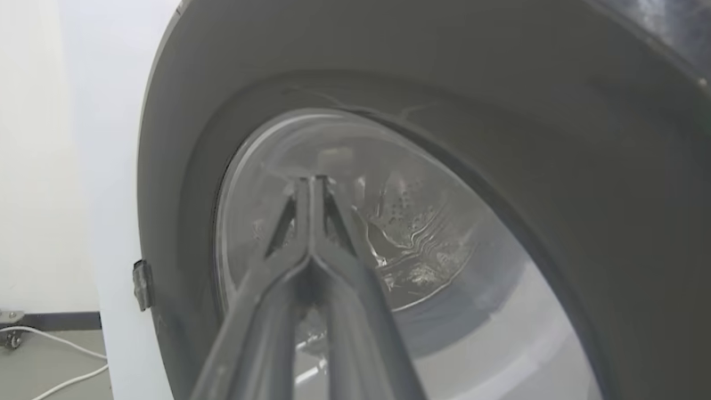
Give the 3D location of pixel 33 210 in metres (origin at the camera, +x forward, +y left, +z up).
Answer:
(0.954, 0.752, -0.028)

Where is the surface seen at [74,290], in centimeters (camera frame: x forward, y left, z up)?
(103.4, 69.4, -22.7)

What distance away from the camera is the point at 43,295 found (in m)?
1.027

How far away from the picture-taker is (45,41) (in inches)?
32.91

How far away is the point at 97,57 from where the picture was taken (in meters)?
0.371

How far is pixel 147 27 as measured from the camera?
0.369 metres

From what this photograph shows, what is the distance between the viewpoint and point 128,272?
42.4 centimetres

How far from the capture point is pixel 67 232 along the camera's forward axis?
38.66 inches

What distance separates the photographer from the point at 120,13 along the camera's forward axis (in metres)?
0.363

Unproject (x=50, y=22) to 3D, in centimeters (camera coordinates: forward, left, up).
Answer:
(81.7, 63.2, 36.5)

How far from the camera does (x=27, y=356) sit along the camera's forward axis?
970 millimetres

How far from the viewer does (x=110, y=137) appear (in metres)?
0.393
